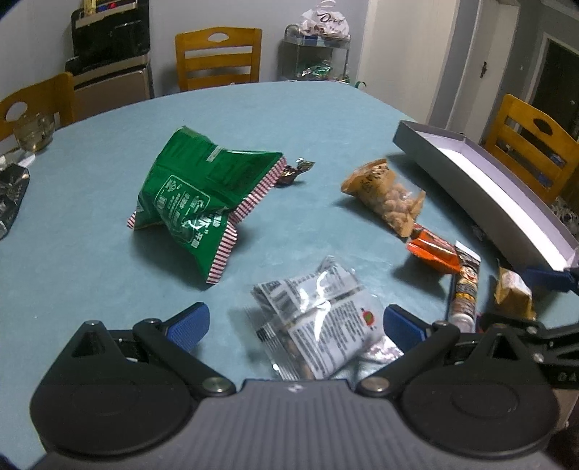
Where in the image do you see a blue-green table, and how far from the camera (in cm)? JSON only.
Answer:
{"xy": [90, 253], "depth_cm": 21.5}

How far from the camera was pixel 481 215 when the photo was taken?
0.26 m

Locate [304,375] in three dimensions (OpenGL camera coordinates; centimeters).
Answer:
(0.7, -7.7, -13.8)

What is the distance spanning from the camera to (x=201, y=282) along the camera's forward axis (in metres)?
0.21

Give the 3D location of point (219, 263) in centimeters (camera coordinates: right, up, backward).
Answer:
(-5.7, -1.9, -20.6)

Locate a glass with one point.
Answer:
(33, 131)

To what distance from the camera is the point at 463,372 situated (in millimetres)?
55

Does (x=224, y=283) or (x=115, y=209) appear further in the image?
(x=115, y=209)

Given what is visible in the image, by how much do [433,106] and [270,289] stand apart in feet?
8.72

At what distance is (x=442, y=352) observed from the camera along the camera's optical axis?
0.240 ft

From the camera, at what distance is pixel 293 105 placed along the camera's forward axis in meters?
0.51

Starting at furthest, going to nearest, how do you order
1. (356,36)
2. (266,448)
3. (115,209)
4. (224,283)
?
(356,36), (115,209), (224,283), (266,448)

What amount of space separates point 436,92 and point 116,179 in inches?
102.95

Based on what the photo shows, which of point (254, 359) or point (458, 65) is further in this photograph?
point (458, 65)

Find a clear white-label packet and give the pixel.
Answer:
(322, 325)

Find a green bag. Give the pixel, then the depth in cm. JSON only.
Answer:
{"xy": [194, 199], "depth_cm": 18.7}

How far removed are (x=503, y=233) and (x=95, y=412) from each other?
0.34 metres

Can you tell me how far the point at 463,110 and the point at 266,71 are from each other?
2.58m

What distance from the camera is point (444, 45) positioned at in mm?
1621

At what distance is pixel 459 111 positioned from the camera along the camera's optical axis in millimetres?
2531

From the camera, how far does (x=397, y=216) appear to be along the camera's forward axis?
26.5 centimetres
